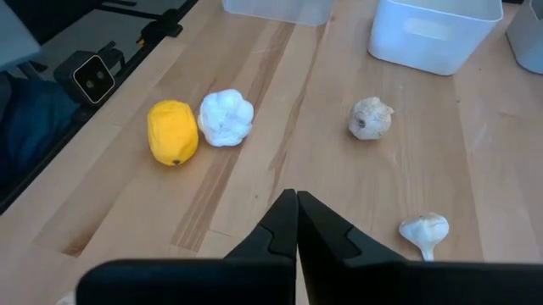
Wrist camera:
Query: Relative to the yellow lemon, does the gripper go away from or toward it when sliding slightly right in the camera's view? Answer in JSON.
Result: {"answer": "away from"}
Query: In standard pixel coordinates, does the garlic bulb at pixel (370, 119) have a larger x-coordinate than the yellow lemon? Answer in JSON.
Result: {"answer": "yes"}
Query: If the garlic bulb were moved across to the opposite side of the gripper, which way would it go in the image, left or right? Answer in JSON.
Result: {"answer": "left"}
